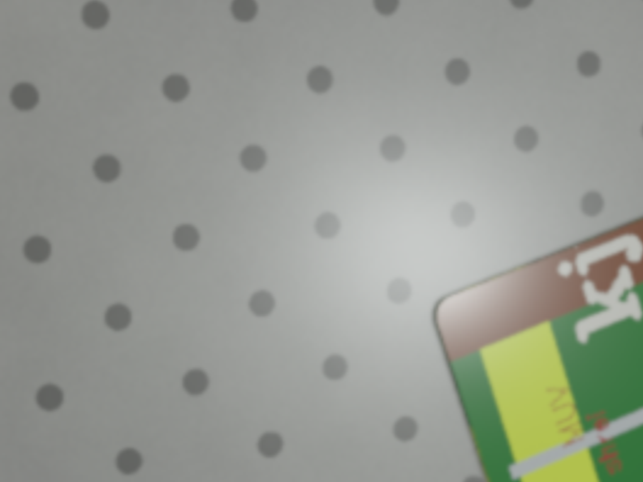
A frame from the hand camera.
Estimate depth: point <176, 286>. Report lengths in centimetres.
13.4 centimetres
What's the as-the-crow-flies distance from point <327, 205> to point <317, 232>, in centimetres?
0.4 centimetres
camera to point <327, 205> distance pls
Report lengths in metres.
0.141 metres
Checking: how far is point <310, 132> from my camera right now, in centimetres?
13.9 centimetres
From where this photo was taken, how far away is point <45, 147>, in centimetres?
12.6 centimetres
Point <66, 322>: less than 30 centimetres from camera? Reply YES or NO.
YES
